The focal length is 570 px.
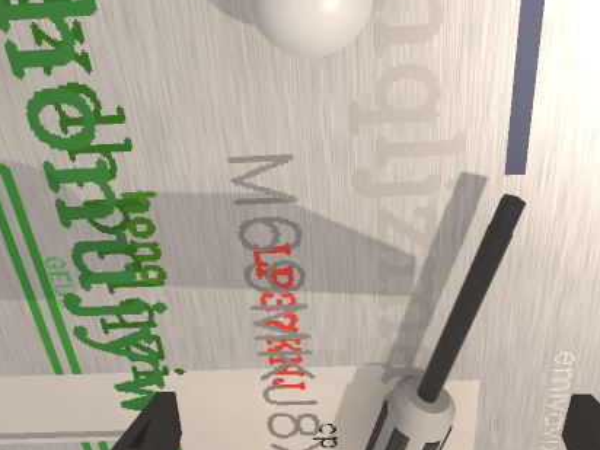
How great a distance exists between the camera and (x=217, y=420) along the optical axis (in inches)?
8.53

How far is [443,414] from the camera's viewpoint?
183 millimetres

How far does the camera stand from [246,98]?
0.496 feet

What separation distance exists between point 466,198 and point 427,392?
0.064 meters

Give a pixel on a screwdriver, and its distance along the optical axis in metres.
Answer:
(423, 401), 0.185 metres

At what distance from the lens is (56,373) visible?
0.684 ft

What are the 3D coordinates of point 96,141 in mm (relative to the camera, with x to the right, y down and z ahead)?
(-56, -23, 161)

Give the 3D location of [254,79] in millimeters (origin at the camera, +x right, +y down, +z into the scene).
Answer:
(-12, -38, 148)

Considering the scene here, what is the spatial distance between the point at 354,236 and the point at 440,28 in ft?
0.212

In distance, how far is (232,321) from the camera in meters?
0.192

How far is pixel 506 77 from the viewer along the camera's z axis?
144 millimetres

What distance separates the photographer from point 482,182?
160mm

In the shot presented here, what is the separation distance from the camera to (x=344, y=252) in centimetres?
17.5
